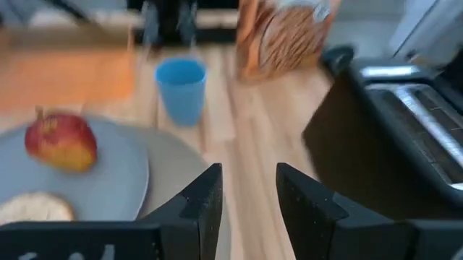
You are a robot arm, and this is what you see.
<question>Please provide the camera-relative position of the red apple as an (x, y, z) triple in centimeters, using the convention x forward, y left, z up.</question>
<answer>(28.8, 21.0, -1.5)</answer>
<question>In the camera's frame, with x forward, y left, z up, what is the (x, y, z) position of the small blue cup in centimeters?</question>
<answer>(38.5, 8.0, 9.8)</answer>
